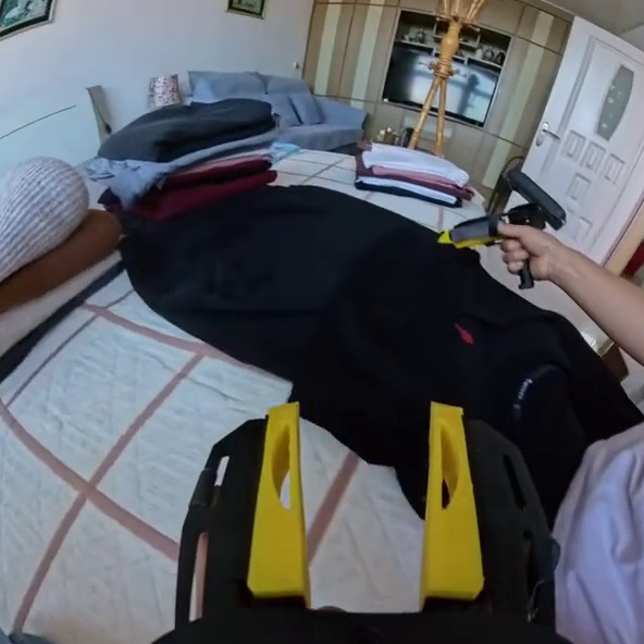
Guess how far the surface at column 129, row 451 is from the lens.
around 23.1 centimeters
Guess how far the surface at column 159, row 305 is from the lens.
around 37.3 centimeters
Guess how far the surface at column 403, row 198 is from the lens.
around 81.5 centimeters
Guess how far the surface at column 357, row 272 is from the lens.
around 44.6 centimeters
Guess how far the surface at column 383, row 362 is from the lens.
around 32.1 centimeters
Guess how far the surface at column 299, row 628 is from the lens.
around 3.6 centimeters
